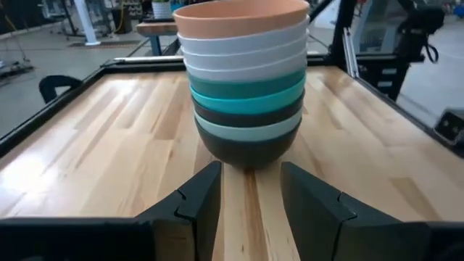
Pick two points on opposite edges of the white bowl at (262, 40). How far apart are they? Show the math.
Physical size ≈ 12.7 cm
Opposite edges: (183, 46), (305, 30)
Size in the image = sqrt((305 - 183)^2 + (46 - 30)^2) = 123 px
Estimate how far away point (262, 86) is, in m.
0.240
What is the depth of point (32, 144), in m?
0.414
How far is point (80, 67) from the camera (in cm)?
361.2
